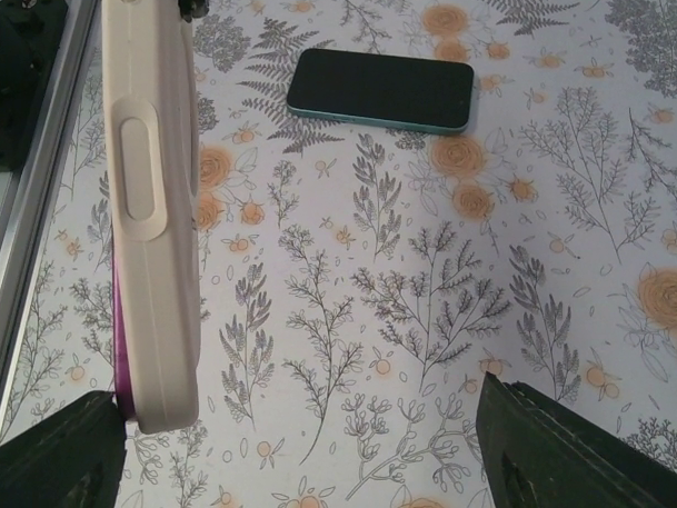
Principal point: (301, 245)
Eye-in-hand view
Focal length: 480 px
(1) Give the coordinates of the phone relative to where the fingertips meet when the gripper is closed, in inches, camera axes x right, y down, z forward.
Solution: [2.8, -6.3, 11.5]
